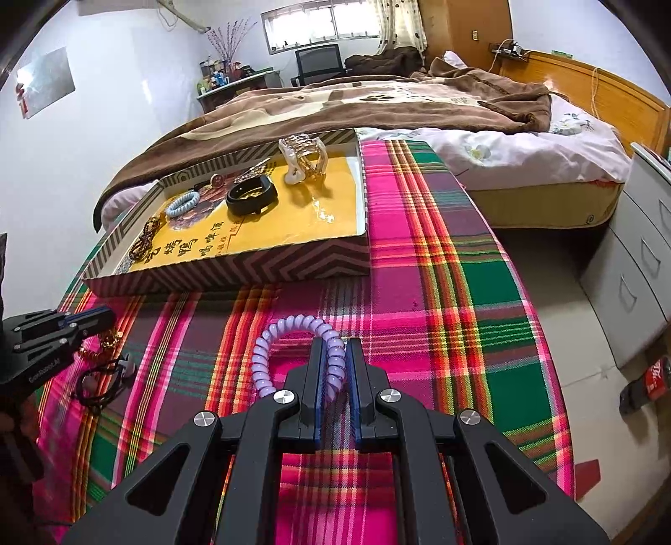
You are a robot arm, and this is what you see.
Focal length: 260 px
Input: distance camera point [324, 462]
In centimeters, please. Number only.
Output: 10.0
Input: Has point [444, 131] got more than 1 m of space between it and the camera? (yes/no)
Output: no
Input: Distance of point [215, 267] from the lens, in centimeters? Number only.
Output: 16.6
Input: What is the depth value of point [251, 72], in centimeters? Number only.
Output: 184.6
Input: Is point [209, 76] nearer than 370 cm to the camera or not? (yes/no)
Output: yes
